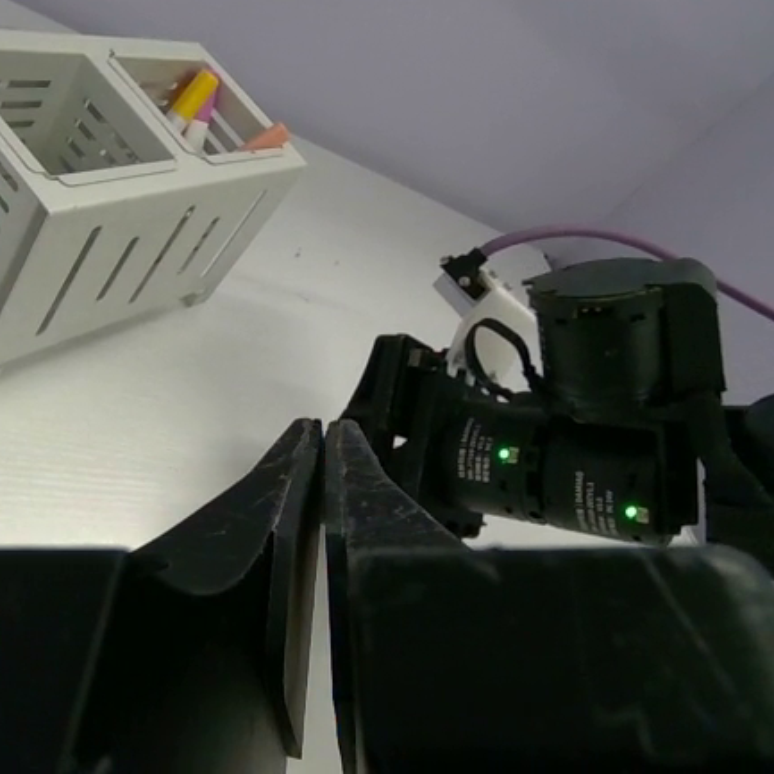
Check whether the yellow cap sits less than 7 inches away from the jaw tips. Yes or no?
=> no
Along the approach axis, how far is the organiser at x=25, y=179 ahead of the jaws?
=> 5.6 inches
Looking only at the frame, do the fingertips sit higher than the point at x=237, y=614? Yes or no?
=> yes
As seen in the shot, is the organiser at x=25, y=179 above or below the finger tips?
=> above
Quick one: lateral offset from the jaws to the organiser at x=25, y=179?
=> 4.7 inches to the left
